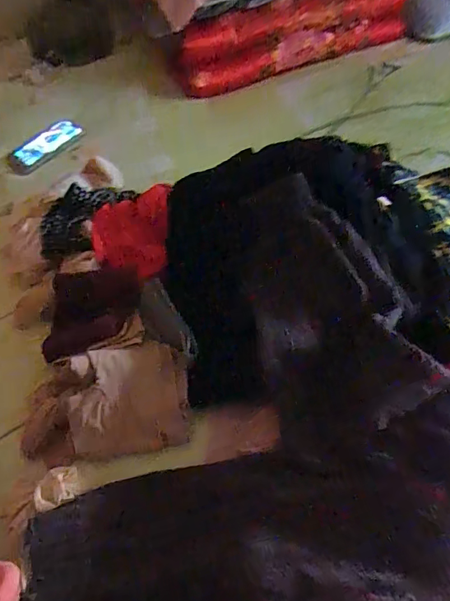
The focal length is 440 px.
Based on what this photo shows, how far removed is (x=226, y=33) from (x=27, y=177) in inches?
21.59

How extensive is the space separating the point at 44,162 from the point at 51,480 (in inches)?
27.99

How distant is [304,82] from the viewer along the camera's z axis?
120.0 centimetres

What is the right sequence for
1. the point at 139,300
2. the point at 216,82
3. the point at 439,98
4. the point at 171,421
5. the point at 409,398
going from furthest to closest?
the point at 216,82 > the point at 439,98 > the point at 139,300 > the point at 171,421 > the point at 409,398

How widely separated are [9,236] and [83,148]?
272 mm

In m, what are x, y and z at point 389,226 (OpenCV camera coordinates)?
(0.220, -0.099, 0.598)

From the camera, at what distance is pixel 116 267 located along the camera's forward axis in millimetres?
663

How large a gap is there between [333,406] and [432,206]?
352mm

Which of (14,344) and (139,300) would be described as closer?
(139,300)

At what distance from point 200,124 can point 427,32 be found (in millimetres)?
595

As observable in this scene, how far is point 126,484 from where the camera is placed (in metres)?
0.515

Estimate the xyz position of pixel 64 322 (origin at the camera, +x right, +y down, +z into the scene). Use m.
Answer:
(-0.243, 0.033, 0.674)

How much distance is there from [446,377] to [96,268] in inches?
19.21

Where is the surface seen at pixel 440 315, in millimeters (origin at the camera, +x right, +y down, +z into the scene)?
(268, 20, 551)

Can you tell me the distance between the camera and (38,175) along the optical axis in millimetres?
937

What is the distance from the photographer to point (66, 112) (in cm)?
102.4

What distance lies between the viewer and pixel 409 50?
1.106 metres

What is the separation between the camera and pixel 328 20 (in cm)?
110.1

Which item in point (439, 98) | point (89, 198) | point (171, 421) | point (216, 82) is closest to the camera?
point (171, 421)

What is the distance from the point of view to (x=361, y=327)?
0.520 metres

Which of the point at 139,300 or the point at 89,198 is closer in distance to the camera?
the point at 139,300

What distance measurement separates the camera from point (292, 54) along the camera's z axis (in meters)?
1.117
